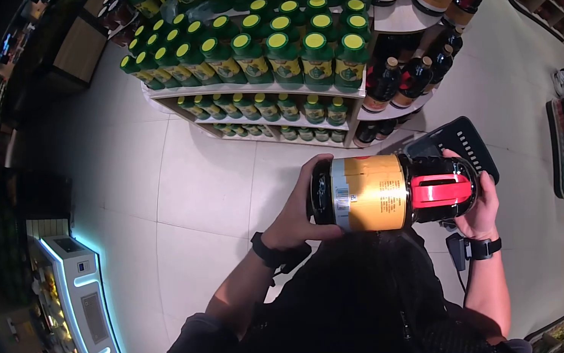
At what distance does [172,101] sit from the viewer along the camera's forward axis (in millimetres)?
951

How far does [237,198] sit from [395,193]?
4.412 ft

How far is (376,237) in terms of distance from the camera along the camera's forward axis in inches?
16.16

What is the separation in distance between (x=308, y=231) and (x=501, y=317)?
385 millimetres

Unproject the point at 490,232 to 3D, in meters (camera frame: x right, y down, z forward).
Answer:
(0.340, 0.092, 0.267)

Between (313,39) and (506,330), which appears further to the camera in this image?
(313,39)

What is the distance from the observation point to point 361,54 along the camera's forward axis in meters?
0.46

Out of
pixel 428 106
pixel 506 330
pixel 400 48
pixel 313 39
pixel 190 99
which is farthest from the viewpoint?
pixel 428 106

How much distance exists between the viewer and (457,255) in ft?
1.04

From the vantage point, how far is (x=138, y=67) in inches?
24.35

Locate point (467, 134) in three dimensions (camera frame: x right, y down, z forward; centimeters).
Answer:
(91.0, -22.4, 89.1)

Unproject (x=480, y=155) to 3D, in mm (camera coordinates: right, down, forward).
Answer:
(966, -118, 853)

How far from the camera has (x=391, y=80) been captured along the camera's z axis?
2.003ft

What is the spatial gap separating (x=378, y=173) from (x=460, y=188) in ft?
0.42

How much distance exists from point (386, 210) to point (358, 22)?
1.429 ft

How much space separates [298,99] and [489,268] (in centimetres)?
80.1

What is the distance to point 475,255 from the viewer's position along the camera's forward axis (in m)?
0.29

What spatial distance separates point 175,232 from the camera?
1.61 meters

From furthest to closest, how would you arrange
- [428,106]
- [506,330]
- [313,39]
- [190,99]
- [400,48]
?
[428,106] > [190,99] > [400,48] > [313,39] > [506,330]

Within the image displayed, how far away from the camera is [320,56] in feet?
1.61

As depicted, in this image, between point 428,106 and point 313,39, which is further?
point 428,106

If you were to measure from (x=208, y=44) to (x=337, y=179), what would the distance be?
485 millimetres
